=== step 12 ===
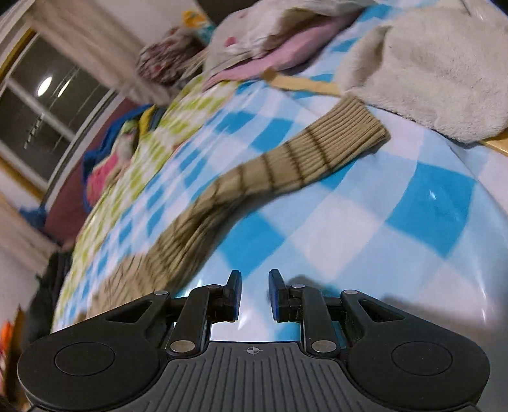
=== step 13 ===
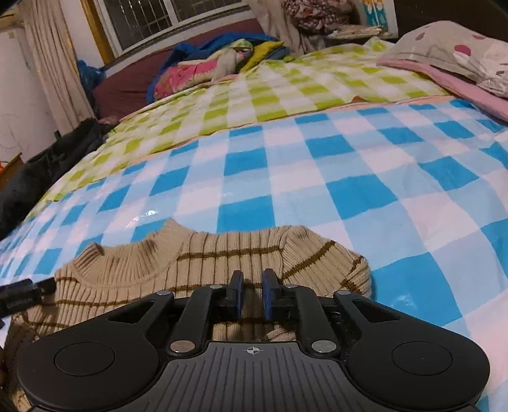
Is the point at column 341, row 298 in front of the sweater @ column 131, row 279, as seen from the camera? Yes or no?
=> yes
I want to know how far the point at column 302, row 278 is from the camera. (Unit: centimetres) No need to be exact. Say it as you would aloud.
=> thirteen centimetres
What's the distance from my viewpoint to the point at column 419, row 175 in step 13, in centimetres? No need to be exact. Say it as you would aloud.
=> twenty-one centimetres
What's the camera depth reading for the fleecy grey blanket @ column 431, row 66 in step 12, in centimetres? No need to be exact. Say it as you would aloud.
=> sixteen centimetres
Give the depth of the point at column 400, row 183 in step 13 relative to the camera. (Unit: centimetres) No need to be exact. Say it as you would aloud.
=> twenty-one centimetres
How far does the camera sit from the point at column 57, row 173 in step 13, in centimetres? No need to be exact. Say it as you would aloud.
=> sixty-seven centimetres
